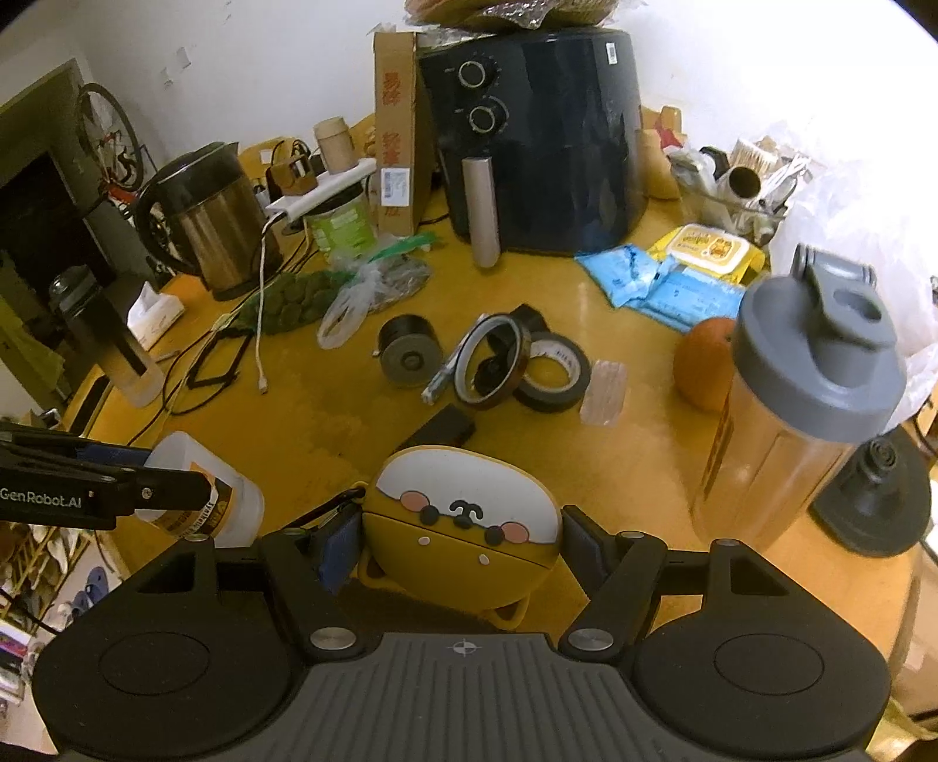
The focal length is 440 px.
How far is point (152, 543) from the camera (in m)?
0.357
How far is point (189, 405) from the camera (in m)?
0.491
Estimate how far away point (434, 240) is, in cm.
57.0
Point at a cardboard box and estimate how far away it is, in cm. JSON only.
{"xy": [405, 144], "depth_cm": 51.0}
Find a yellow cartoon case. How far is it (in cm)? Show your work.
Location: (461, 530)
Edges: (364, 501), (555, 562)
Size in the image = sqrt((555 - 364)^2 + (562 - 501)^2) = 201 px
True size: about 5.9 cm
Distance = focal length * true size / size in the image = 440 * 5.9 / 201 = 12.9 cm
